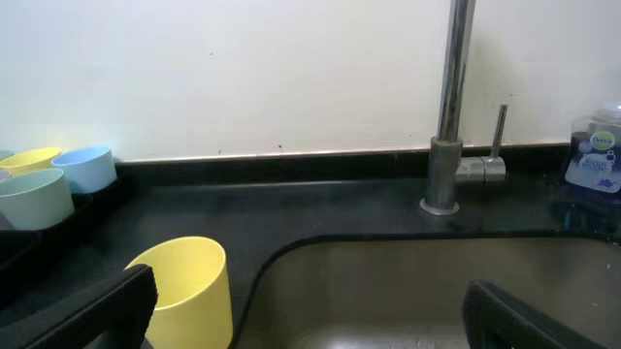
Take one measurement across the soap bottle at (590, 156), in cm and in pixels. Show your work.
Real size ≈ 10.7 cm
Edges: (590, 115), (590, 196)
Apparent size = 196 − 115 = 81 px
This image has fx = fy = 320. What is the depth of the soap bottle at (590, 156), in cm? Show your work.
Distance = focal length × real size ÷ apparent size = 320 × 10.7 ÷ 81 = 42.3 cm
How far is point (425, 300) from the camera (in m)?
0.356
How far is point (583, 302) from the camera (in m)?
0.346
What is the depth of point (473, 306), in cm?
9.2
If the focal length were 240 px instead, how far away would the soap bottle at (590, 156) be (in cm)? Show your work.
Distance = focal length × real size ÷ apparent size = 240 × 10.7 ÷ 81 = 31.7 cm
